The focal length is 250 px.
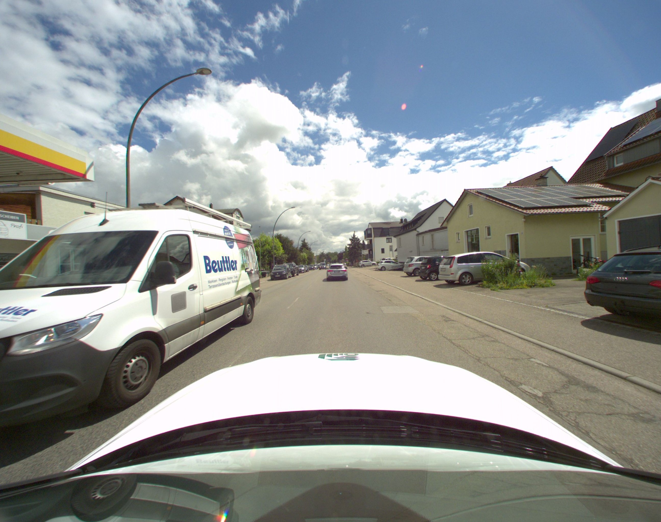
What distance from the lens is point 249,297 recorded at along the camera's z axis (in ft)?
21.5

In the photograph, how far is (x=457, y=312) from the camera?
7146mm

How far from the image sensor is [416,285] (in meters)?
14.1

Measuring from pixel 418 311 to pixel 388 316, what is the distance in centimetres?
136

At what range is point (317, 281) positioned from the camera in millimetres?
20225

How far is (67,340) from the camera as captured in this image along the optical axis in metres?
2.49

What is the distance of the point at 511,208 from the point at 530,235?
6.21ft

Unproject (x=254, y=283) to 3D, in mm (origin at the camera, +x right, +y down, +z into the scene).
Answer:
(-2266, 678, 6971)

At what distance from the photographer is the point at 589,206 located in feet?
45.5

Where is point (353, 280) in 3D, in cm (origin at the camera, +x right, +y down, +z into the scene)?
(147, 169, 2018)

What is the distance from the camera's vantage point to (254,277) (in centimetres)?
705

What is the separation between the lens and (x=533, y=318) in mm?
5675

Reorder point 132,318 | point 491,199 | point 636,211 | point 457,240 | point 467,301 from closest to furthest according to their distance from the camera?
1. point 132,318
2. point 467,301
3. point 636,211
4. point 491,199
5. point 457,240

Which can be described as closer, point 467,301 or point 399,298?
point 467,301

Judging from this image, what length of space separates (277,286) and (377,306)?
1112 centimetres

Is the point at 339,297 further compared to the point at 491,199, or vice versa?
the point at 491,199

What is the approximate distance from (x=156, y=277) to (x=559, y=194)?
70.8 ft

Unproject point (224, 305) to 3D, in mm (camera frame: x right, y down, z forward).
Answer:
(-2312, 944, 5165)

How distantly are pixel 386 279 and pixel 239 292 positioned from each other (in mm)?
15012

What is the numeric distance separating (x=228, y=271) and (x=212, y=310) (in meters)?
1.08

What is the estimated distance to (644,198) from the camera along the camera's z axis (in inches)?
343

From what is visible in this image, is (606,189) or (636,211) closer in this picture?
(636,211)

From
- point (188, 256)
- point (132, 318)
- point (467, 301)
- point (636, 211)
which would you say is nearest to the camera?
point (132, 318)
